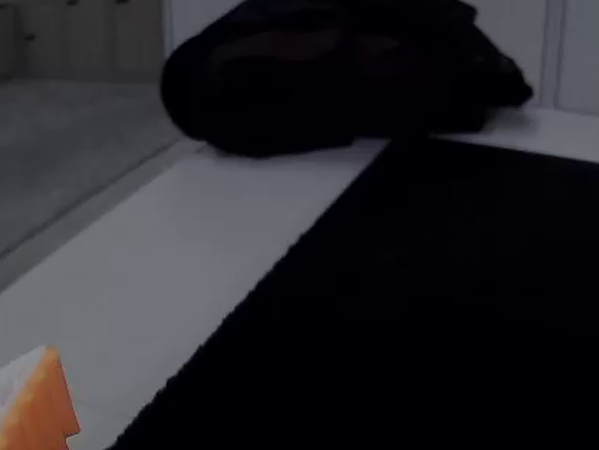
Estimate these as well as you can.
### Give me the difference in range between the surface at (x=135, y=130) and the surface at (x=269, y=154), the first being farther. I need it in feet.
9.5

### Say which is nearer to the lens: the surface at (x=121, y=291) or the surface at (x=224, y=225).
surface at (x=121, y=291)

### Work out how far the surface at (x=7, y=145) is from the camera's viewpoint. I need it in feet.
12.5

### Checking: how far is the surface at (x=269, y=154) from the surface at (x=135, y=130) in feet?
9.9

